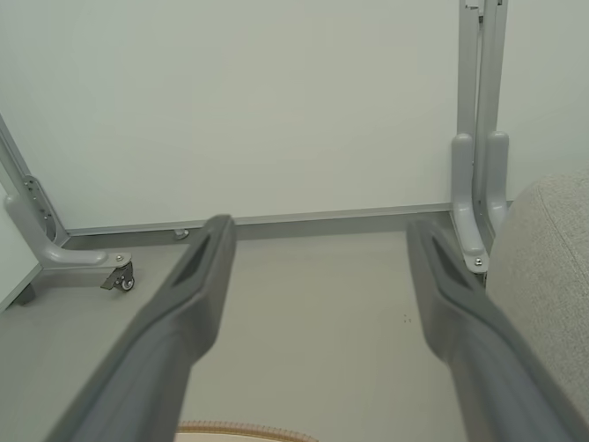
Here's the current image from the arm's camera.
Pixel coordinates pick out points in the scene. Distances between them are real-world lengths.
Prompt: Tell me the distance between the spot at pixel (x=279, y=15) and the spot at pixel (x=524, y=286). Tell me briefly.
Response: They're about 23.1 inches apart.

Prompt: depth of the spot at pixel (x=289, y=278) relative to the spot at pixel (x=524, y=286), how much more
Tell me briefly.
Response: The spot at pixel (x=289, y=278) is farther by 19.3 inches.

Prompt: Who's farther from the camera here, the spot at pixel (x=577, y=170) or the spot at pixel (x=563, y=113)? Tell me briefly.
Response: The farther one is the spot at pixel (x=563, y=113).

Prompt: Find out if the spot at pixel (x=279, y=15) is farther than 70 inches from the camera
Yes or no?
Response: no

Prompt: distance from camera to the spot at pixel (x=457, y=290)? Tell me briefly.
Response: It's 3.5 inches away.

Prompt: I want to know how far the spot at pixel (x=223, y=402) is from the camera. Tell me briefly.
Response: Around 28.0 inches.

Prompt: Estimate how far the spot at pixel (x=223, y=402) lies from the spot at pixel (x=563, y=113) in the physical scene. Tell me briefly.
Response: Roughly 30.6 inches.

